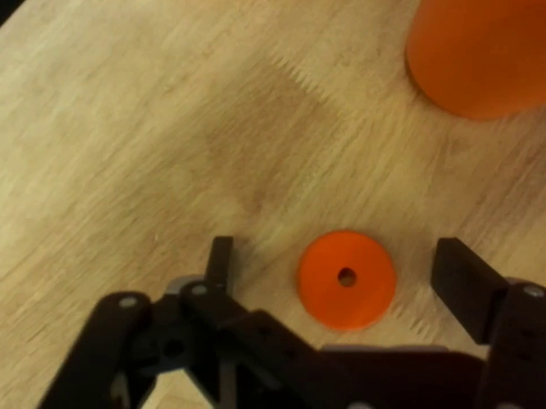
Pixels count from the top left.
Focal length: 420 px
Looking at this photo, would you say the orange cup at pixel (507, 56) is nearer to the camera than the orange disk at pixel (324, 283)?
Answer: yes
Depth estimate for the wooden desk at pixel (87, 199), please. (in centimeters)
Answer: 16.6
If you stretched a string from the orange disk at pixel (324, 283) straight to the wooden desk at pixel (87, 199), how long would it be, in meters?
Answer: 0.100
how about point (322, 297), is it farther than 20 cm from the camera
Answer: no
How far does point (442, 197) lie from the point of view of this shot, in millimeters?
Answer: 170
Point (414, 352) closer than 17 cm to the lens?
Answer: yes
